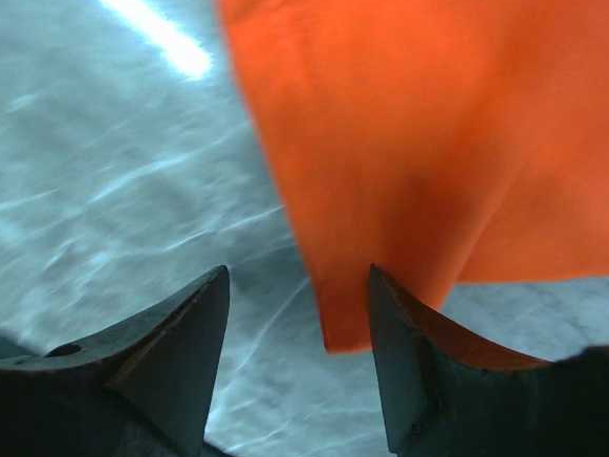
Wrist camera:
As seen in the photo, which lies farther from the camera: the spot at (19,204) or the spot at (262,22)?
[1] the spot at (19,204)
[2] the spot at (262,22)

1

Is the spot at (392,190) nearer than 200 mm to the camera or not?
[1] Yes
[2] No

1

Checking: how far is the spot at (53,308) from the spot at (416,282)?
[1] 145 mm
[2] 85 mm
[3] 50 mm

1

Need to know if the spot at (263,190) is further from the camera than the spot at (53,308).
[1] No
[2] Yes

1

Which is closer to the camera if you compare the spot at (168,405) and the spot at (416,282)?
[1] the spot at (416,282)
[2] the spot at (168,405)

2

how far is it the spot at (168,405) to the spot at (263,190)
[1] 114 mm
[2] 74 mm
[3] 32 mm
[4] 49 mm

2

